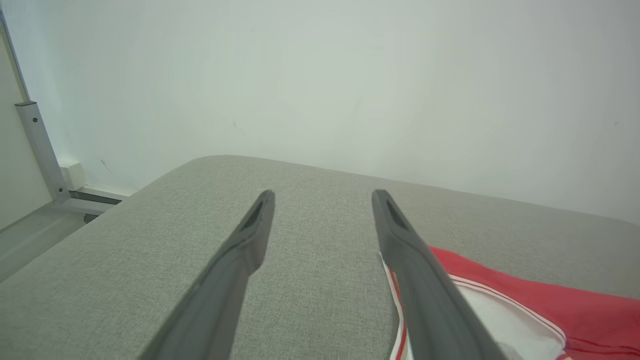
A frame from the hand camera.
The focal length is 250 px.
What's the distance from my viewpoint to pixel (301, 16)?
Looks like 54.6 cm.
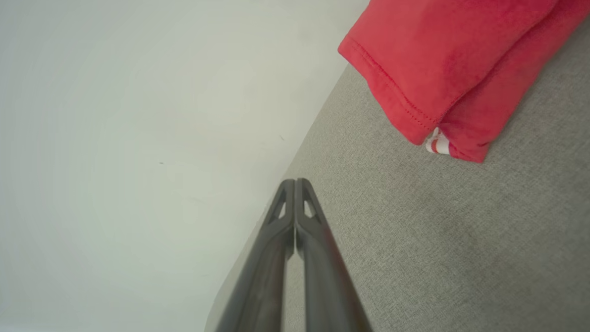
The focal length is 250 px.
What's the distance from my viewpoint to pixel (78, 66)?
Looks like 51.7 cm.
